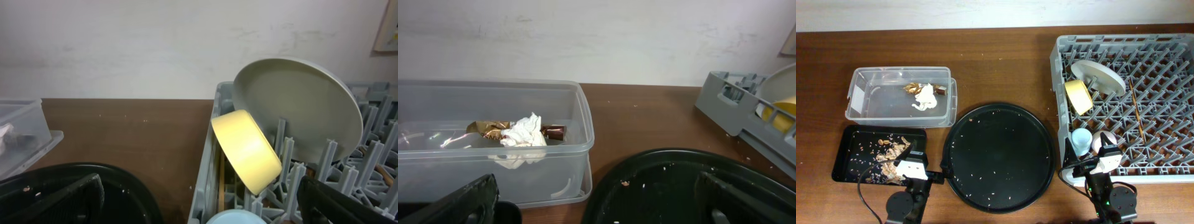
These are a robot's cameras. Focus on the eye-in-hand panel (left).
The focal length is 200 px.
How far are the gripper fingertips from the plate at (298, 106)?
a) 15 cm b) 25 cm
b
